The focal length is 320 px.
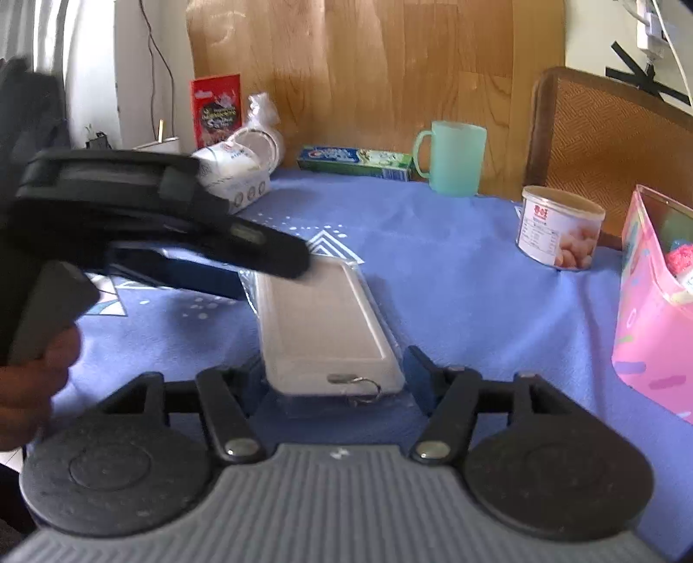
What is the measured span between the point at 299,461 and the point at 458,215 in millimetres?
336

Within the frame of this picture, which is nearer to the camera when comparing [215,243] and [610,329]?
[215,243]

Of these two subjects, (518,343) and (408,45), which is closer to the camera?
(518,343)

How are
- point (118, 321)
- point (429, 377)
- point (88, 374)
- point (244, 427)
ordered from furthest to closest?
point (118, 321), point (88, 374), point (429, 377), point (244, 427)

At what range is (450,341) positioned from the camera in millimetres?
172

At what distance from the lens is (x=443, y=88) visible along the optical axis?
0.445 metres

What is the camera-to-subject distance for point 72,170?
0.225ft

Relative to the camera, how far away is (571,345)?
15.2 centimetres

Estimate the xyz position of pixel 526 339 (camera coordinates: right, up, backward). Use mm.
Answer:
(113, -36, -166)

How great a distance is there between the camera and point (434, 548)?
0.109 feet

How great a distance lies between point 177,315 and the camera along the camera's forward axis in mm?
199

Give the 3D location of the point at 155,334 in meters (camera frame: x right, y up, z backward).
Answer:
(-0.116, -0.036, -0.182)

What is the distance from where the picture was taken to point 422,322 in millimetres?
187

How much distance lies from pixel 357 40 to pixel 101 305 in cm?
55.1

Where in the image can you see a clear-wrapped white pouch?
(323, 329)

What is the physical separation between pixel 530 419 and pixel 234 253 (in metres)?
0.102

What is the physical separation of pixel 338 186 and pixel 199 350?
328 millimetres

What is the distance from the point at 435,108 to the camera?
470 millimetres
